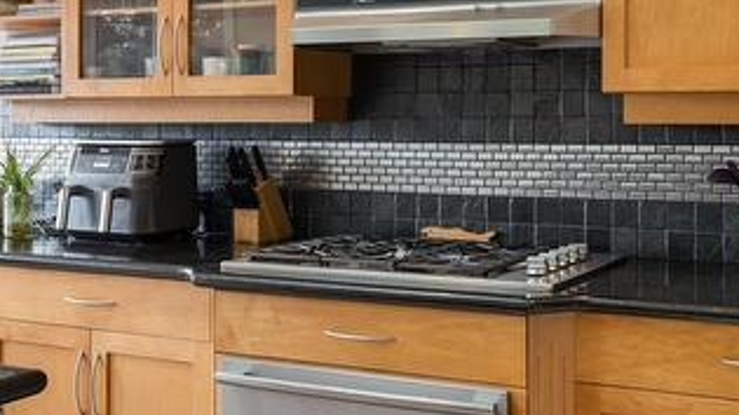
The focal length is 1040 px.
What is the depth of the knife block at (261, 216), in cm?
293.0
